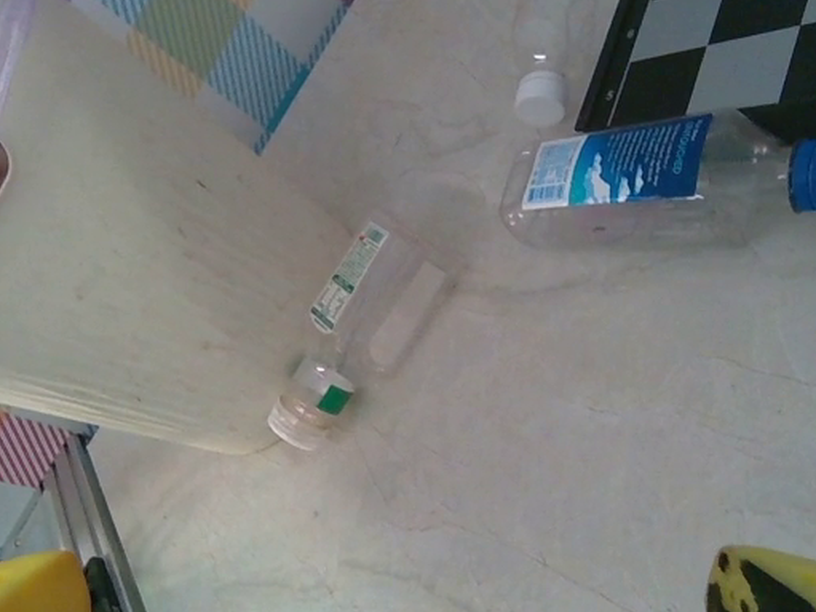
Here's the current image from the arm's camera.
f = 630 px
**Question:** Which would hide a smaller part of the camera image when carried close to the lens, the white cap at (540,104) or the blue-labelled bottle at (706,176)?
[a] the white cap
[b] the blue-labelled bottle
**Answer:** [a] the white cap

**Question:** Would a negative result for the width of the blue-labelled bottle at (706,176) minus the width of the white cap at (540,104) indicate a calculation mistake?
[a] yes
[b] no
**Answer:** [a] yes

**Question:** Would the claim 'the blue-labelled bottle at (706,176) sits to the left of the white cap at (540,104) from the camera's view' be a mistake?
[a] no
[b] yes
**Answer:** [b] yes

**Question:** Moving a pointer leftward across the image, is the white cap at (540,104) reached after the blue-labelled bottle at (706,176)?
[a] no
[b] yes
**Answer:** [b] yes

